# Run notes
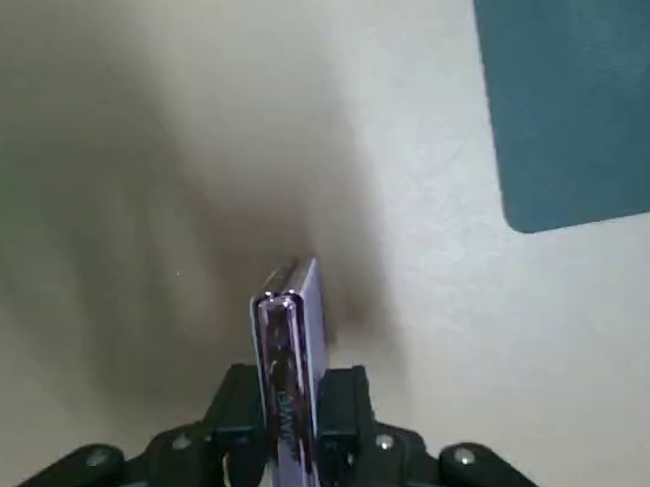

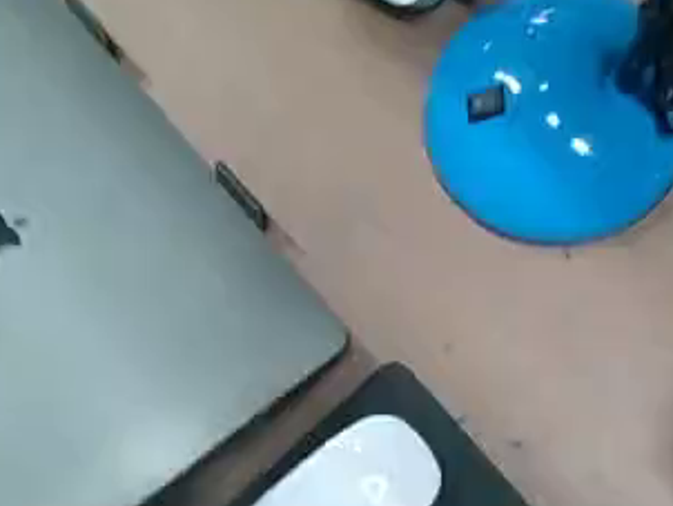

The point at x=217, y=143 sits 19.6 inches from the camera.
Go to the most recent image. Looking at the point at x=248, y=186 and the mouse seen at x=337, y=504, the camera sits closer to the mouse seen at x=337, y=504.
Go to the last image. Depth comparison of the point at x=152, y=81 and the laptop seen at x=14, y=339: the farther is the point at x=152, y=81.
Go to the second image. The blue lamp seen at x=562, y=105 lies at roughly 17.5 inches from the camera.
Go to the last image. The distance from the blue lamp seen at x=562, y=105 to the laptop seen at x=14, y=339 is 11.5 inches.
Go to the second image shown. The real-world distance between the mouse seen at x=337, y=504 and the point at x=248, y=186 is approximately 7.2 inches.
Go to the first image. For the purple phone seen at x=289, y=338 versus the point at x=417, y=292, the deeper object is the point at x=417, y=292.
